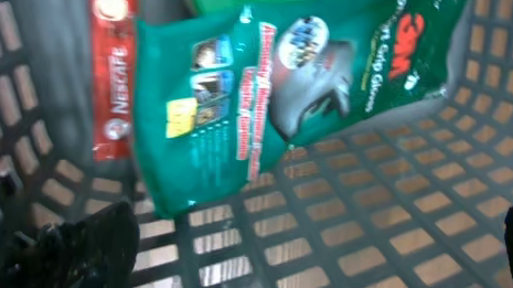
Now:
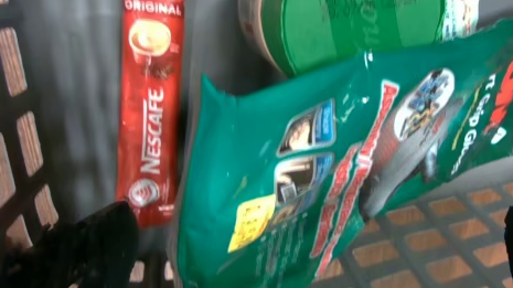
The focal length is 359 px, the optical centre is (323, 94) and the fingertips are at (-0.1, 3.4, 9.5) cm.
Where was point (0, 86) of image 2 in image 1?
[2, 43]
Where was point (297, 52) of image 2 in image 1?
[207, 8]
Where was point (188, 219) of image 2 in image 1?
[136, 110]
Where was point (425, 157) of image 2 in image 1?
[332, 92]
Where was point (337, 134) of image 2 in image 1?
[233, 58]
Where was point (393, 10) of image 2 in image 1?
out of view
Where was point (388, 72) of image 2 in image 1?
[267, 17]
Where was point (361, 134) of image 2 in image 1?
[252, 60]
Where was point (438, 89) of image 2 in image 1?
[312, 31]
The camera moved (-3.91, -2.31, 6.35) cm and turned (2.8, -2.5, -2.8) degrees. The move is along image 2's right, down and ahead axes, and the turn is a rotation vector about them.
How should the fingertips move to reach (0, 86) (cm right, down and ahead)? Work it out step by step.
Same point in image 1: (2, 43)
Lens distortion: small
Without the rotation = (2, 43) rotated by (-2.8, 2.5, 2.8) degrees = (33, 48)
Disparity in y = 48 − 86 = -38 px
Pixels from centre = 48 − 94 = -46 px
Depth = (focal length × move down − pixels from centre × move ahead) ÷ disparity = (359 × (-2.31) − (-46) × 6.35) ÷ (-38) = (-829.29 − (-292.1)) ÷ (-38) = -537.19 ÷ (-38) = 14.1 cm
Right of the camera = (x − centre x) × depth ÷ focal length = (0 − 323) × 14.1 ÷ 359 = -12.7 cm
Down from the camera = (y − centre y) × depth ÷ focal length = (86 − 94) × 14.1 ÷ 359 = -0.3 cm
Offset = (right, down, depth) − fingertips = (-12.7, -0.3, 14.1) − (-0.1, 3.4, 9.5) = (-12.6, -3.7, 4.6) cm
Between the fingers? no
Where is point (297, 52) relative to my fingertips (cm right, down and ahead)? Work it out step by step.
Same point in image 1: (207, 8)
Lens distortion: small
Without the rotation = (207, 8) rotated by (-2.8, 2.5, 2.8) degrees = (229, 22)
Disparity in x = 229 − 297 = -68 px
Pixels from centre = 229 − 323 = -94 px
Depth = (focal length × move right − pixels from centre × move ahead) ÷ disparity = (359 × (-3.91) − (-94) × 6.35) ÷ (-68) = (-1403.69 − (-596.9)) ÷ (-68) = -806.79 ÷ (-68) = 11.9 cm
Right of the camera = (x − centre x) × depth ÷ focal length = (297 − 323) × 11.9 ÷ 359 = -0.9 cm
Down from the camera = (y − centre y) × depth ÷ focal length = (52 − 94) × 11.9 ÷ 359 = -1.4 cm
Offset = (right, down, depth) − fingertips = (-0.9, -1.4, 11.9) − (-0.1, 3.4, 9.5) = (-0.8, -4.8, 2.4) cm
Between the fingers? no
